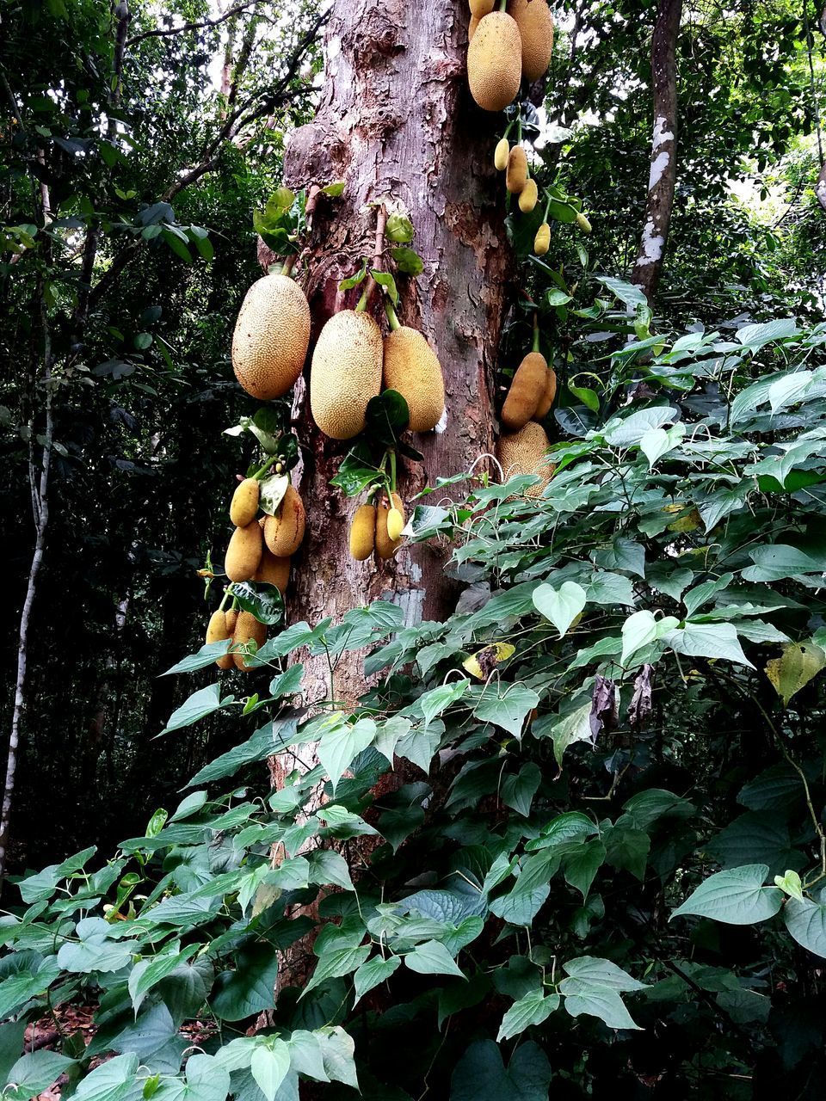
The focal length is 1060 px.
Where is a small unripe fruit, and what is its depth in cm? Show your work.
Position in the image: (286, 525)
Edge pixels: (278, 557), (295, 490)
Size in pixels = √((295 - 278)² + (557 - 490)²) = 69 px
Physical size ≈ 20.6 cm
Distance = focal length × physical size / size in pixels = 1060 × 20.6 / 69 = 316.5 cm
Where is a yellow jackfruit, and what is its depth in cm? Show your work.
Position in the image: (271, 337)
Edge pixels: (261, 400), (280, 275)
Size in pixels = √((280 - 261)² + (400 - 275)²) = 126 px
Physical size ≈ 37.2 cm
Distance = focal length × physical size / size in pixels = 1060 × 37.2 / 126 = 313.0 cm
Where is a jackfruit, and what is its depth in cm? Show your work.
Position in the image: (345, 373)
Edge pixels: (334, 439), (354, 310)
Size in pixels = √((354 - 334)² + (439 - 310)²) = 131 px
Physical size ≈ 37.1 cm
Distance = focal length × physical size / size in pixels = 1060 × 37.1 / 131 = 300.2 cm
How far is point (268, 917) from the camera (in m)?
2.439
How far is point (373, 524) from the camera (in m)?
3.039
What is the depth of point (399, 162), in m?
3.350
